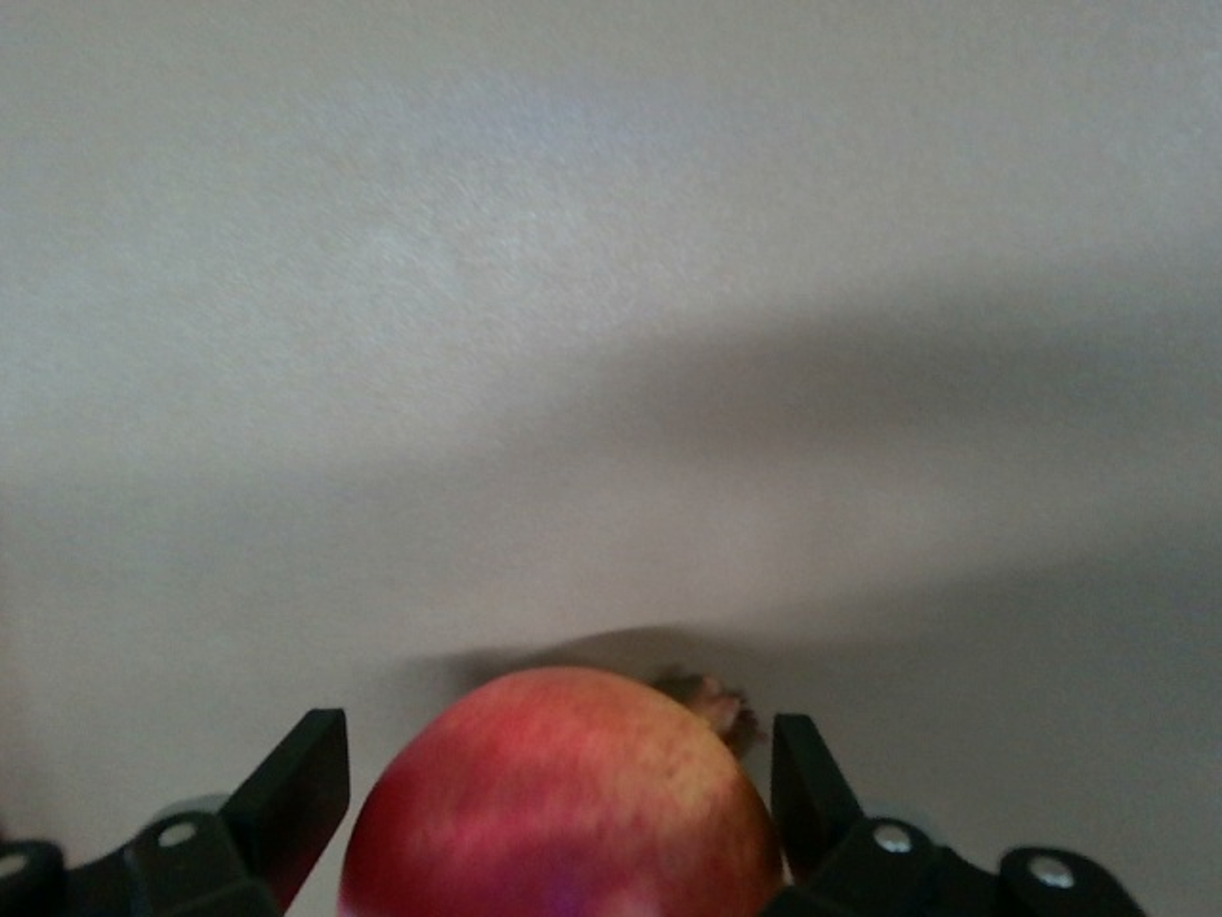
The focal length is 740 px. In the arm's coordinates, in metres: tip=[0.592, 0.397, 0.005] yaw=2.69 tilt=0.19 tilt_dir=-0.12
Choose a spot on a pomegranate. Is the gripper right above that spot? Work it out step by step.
Pomegranate: at (564, 803)
Going straight down, the gripper lands at: (567, 730)
Offset right in the picture ≈ 0.009 m
Offset up in the picture ≈ 0.010 m, ignoring height (the point only appears below the landing spot because of the viewpoint)
Picture right, in the arm's axes = (cos(yaw), sin(yaw)) = (cos(2.69), sin(2.69)) = (-0.900, 0.436)
Picture up, in the arm's axes = (-sin(yaw), cos(yaw)) = (-0.436, -0.900)
Move = offset right · picture right + offset up · picture up = 0.009 · (-0.900, 0.436) + 0.010 · (-0.436, -0.900) = (-0.012, -0.005) m
New position = tip + move = (0.592, 0.397) + (-0.012, -0.005) = (0.580, 0.392) m
Length of the move = √((-0.012)² + (-0.005)²) = 0.013 m
Lined up (within 0.02 m)? 0.013 < 0.02, so yes
